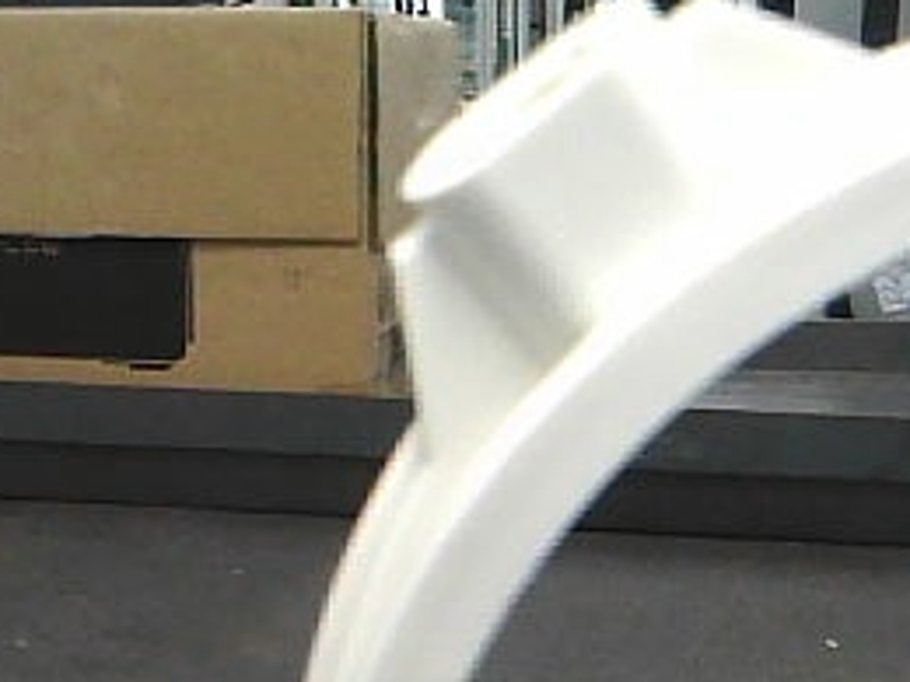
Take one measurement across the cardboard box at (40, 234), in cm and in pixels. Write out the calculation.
Real size: about 21.6 cm
Endpoints: (40, 12), (40, 379)
Apparent size = 379 - 12 = 367 px
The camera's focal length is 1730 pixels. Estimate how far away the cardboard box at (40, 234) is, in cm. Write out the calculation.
Depth = focal length * real size / apparent size = 1730 * 21.6 / 367 = 101.8 cm
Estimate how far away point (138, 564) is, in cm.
95.1
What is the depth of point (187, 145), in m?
0.976
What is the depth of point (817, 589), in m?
0.890
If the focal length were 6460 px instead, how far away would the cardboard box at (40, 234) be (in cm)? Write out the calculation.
Depth = focal length * real size / apparent size = 6460 * 21.6 / 367 = 380.2 cm
